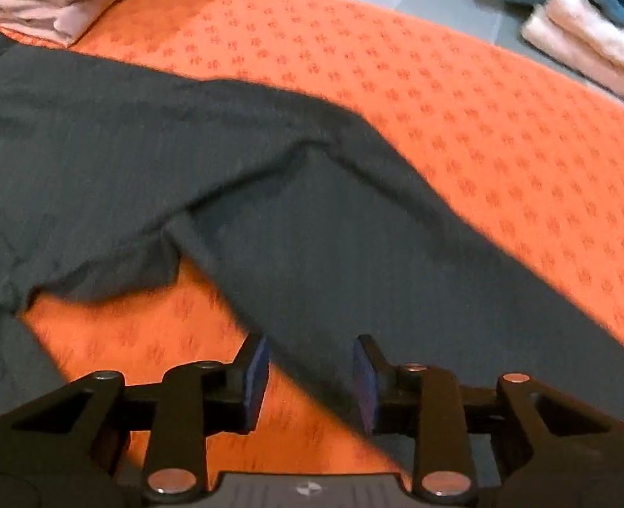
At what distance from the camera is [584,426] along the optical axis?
0.227 feet

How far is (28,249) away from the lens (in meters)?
0.24

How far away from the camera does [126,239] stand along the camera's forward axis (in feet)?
0.82

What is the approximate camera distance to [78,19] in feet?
1.10

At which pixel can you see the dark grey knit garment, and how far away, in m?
(84, 158), 0.275 m

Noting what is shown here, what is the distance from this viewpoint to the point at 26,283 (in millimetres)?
229

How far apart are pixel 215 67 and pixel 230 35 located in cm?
4.4

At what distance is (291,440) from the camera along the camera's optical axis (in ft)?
0.69

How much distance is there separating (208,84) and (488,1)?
30.2 centimetres

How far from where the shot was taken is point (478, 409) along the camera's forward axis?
85mm

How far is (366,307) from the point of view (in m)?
0.23

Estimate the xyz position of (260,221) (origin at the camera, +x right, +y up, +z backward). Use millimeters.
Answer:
(-28, 18, -257)

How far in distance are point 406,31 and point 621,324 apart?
0.29 meters

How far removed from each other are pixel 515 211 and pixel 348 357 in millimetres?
146

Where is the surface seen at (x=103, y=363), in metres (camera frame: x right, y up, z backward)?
(-0.109, -0.058, -0.223)

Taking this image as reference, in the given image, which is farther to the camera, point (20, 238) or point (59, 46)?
point (59, 46)

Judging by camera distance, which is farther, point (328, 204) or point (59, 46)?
point (59, 46)

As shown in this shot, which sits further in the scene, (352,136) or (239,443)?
(352,136)
